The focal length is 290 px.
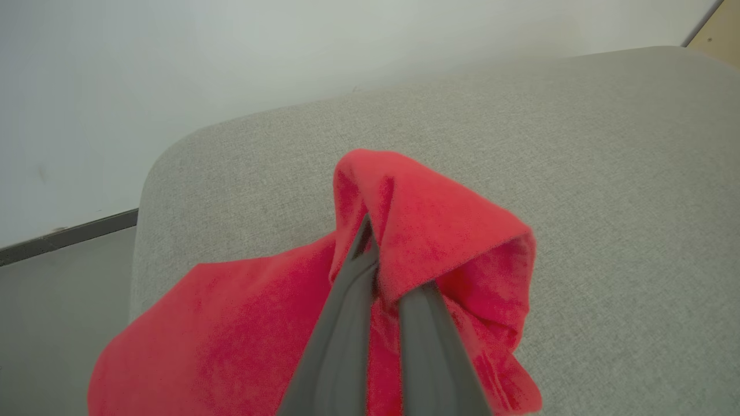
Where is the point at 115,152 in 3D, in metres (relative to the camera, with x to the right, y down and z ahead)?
(-0.467, -0.098, 0.510)

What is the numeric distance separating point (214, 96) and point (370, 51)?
0.283m

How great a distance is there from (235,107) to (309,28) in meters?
0.200

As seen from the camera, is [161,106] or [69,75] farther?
[161,106]

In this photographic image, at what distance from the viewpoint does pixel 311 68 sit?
19.95 inches

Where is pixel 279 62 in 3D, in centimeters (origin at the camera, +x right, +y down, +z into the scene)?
(-15.3, -24.6, 48.3)

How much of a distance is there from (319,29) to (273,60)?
0.093m

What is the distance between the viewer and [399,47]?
487mm

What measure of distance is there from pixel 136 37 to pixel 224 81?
128 millimetres

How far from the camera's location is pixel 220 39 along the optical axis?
0.420 m

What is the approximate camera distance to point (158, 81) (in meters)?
0.440

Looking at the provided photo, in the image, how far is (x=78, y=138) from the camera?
0.466 m

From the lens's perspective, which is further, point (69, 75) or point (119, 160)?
point (119, 160)

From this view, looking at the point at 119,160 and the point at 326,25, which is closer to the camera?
the point at 326,25

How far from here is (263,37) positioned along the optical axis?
44.0 cm

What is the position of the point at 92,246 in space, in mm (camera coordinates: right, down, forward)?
(-540, 79, 538)

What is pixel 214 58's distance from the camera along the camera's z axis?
1.449 feet

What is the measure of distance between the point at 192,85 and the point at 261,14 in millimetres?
166

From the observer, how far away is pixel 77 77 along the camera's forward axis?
385mm

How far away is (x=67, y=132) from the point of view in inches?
17.73

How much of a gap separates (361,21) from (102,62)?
0.383 m
